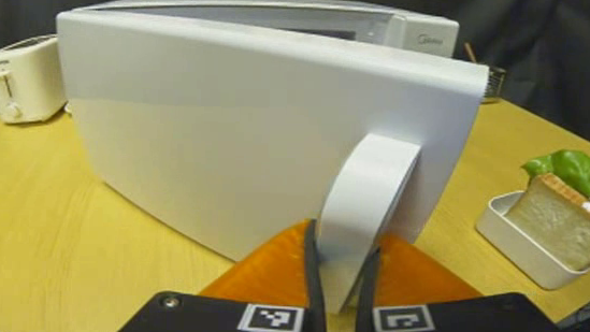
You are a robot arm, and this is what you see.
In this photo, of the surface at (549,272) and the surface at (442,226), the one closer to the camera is the surface at (549,272).
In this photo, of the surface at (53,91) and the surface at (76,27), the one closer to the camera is the surface at (76,27).
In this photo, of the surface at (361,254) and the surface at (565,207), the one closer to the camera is the surface at (361,254).
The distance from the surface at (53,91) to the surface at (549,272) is 74.4 cm.
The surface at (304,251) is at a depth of 13.1 cm.
